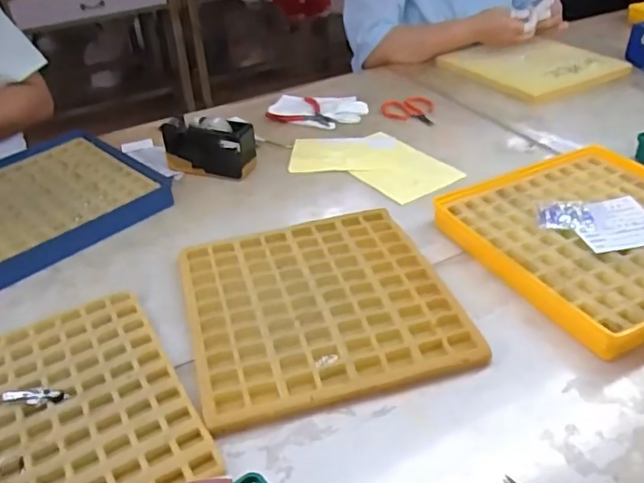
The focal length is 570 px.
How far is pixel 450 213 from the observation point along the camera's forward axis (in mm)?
680

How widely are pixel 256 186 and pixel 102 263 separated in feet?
0.787

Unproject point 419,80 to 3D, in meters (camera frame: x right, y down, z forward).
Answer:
(0.187, -0.309, 1.097)

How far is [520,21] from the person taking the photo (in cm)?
108.2

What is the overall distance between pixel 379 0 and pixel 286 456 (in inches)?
39.45

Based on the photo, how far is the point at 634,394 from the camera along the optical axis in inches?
19.14

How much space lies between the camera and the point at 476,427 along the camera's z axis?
1.529 feet

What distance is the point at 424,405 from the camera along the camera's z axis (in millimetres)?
483

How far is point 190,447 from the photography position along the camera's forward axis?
1.479 ft

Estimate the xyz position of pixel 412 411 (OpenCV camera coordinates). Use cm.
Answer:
(7.6, 14.3, 48.0)

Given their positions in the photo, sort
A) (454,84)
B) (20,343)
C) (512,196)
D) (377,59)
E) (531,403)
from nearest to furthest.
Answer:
(531,403) → (20,343) → (512,196) → (454,84) → (377,59)

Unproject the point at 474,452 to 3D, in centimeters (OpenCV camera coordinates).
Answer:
(11.9, 16.6, 44.8)

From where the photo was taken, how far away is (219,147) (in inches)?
31.47

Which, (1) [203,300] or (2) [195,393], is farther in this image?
(1) [203,300]

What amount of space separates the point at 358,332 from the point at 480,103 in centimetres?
61.8

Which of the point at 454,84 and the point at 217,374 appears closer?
the point at 217,374

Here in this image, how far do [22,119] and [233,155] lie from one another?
0.447 meters

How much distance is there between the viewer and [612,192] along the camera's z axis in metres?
0.704

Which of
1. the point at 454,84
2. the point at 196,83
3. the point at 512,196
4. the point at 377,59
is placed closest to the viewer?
the point at 512,196

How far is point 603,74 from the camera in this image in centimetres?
105.4

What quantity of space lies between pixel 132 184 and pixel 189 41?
76.18 inches

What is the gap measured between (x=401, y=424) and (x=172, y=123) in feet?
1.887

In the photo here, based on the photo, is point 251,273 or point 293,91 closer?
point 251,273
